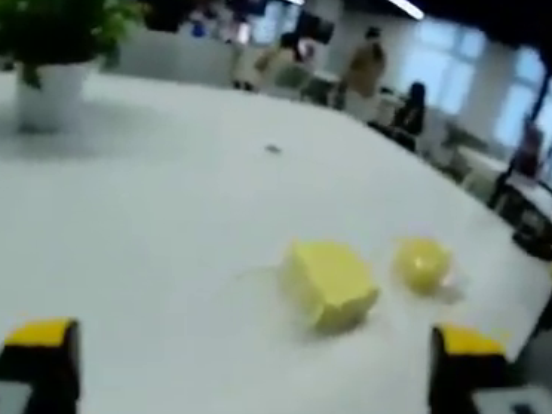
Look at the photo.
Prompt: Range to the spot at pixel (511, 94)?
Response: 125.6 inches

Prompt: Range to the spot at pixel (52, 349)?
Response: 2.7 inches

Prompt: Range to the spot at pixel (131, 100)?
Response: 27.2 inches

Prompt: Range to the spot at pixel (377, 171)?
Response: 30.0 inches

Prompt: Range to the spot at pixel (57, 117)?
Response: 17.2 inches

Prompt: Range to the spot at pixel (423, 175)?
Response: 34.8 inches

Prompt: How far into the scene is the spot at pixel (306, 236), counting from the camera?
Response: 16.5 inches

